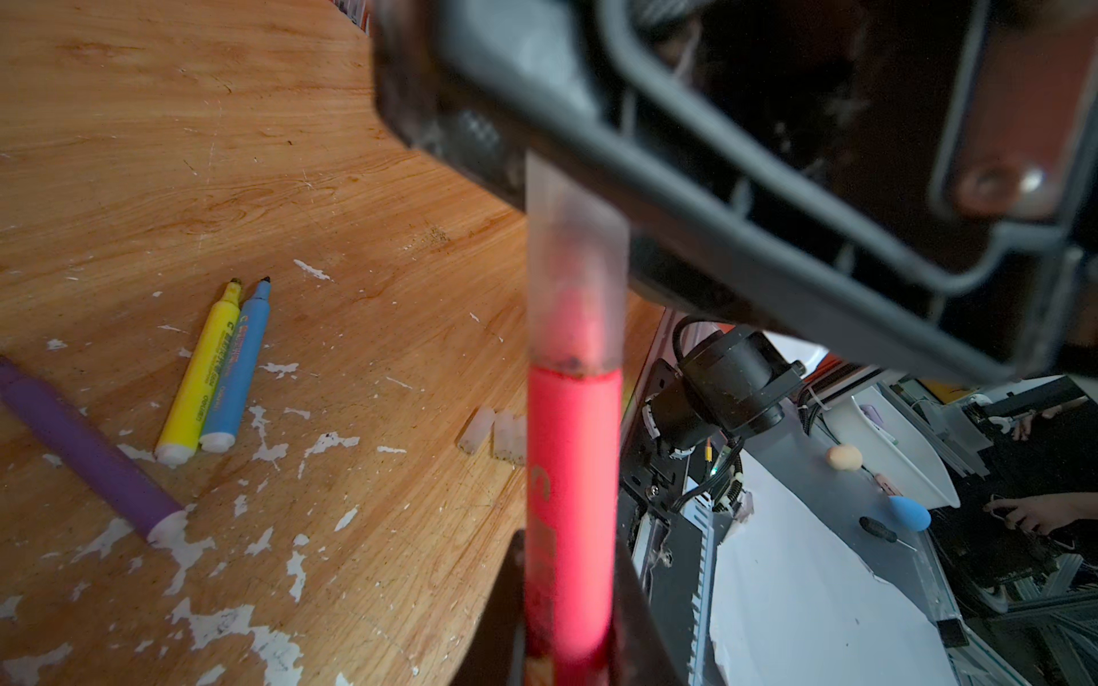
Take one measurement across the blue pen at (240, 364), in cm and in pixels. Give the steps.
Physical size ≈ 12.0 cm
Opposite edges: (214, 452), (266, 277)
Size in pixels = √((266 − 214)² + (452 − 277)²) = 183 px
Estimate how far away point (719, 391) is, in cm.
33.3
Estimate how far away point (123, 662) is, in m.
0.16
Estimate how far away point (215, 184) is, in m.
0.31
